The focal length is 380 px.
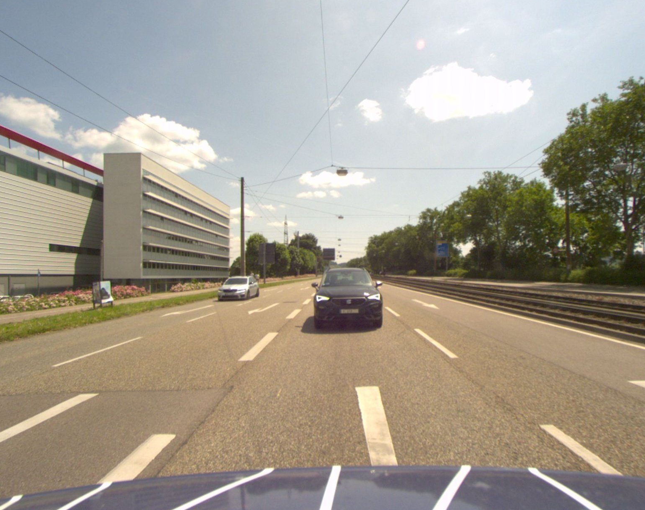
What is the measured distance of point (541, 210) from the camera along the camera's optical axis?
48.8 metres

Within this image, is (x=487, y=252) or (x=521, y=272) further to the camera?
(x=487, y=252)

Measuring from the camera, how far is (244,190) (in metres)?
41.2

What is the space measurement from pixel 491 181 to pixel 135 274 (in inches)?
2634

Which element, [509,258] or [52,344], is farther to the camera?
[509,258]

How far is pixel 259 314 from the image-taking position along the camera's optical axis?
1511 centimetres

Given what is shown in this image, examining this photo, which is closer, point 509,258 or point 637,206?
point 637,206

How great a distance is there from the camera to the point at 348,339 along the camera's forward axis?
9004mm

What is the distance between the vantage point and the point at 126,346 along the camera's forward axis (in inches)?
367

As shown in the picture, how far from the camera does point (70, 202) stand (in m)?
82.0

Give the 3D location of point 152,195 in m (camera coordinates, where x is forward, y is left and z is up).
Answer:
(81.15, 34.78, 11.86)

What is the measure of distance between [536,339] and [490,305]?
8970 mm

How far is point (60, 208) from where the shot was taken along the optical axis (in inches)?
3111

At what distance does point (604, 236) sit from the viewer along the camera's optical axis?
38.1 meters

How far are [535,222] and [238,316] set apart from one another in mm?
44784

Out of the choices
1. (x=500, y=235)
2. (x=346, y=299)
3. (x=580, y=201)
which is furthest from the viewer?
(x=500, y=235)

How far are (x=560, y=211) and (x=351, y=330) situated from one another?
155 feet

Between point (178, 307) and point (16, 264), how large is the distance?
6640 centimetres

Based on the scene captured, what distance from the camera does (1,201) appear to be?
66.0 m

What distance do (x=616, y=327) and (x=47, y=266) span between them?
291ft

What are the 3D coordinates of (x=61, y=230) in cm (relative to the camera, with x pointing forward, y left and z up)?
(7892, 5192, 464)

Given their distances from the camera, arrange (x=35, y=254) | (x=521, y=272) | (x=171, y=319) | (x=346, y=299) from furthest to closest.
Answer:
(x=35, y=254)
(x=521, y=272)
(x=171, y=319)
(x=346, y=299)

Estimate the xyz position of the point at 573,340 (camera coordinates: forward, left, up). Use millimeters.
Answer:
(7848, -5376, -1831)
